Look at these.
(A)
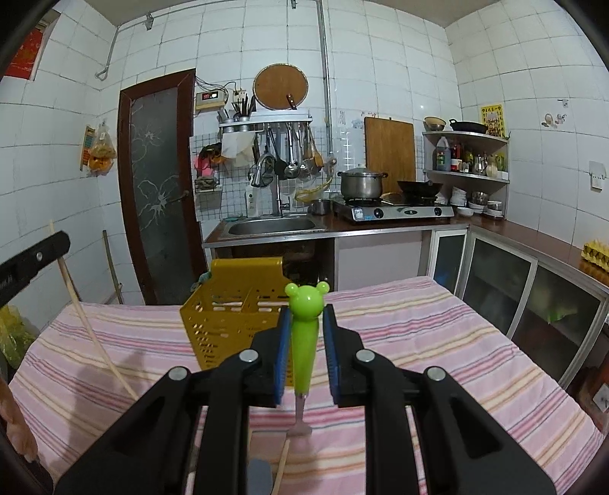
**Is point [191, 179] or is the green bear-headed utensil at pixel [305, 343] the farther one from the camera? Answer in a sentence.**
Depth comparison of point [191, 179] and the green bear-headed utensil at pixel [305, 343]: the farther is point [191, 179].

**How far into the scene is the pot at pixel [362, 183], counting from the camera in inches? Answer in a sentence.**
The pot at pixel [362, 183] lies at roughly 47.5 in from the camera.

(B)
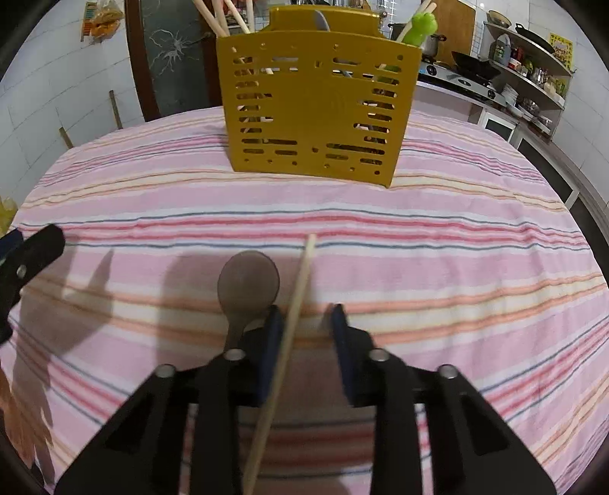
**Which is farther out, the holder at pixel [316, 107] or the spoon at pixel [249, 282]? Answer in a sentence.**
Of the holder at pixel [316, 107] and the spoon at pixel [249, 282], the camera is farther from the holder.

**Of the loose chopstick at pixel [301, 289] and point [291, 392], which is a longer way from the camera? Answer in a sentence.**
Between point [291, 392] and the loose chopstick at pixel [301, 289], the one that lies farther from the camera is the loose chopstick at pixel [301, 289].

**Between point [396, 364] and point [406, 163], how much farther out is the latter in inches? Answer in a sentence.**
Subtracting the depth of point [396, 364] from that of point [406, 163] gives 5.9 in.

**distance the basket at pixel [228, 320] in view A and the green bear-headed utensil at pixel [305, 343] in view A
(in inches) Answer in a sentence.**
The green bear-headed utensil at pixel [305, 343] in view A lies at a distance from the basket at pixel [228, 320] in view A of about 7.0 in.

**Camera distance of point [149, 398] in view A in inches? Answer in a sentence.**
Relative to the camera, point [149, 398] in view A sits at a depth of 1.9 in.

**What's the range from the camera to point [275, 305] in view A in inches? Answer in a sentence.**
The distance from the camera to point [275, 305] in view A is 13.2 in.

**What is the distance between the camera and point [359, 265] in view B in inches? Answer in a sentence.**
Measured from the camera, point [359, 265] in view B is 5.7 in away.

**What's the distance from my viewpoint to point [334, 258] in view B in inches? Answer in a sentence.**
The range from the camera to point [334, 258] in view B is 5.8 in.

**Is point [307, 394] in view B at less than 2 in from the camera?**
No.

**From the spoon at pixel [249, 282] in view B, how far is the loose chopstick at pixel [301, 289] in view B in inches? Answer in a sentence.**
The direct distance between the spoon at pixel [249, 282] in view B and the loose chopstick at pixel [301, 289] in view B works out to 1.2 in.

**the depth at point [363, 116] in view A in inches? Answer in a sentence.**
The image puts point [363, 116] in view A at a depth of 57.6 in.

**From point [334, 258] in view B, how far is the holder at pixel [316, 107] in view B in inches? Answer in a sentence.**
A string stretched from point [334, 258] in view B to the holder at pixel [316, 107] in view B would measure 4.5 in.

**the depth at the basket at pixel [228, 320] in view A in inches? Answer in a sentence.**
The depth of the basket at pixel [228, 320] in view A is 10.2 in.

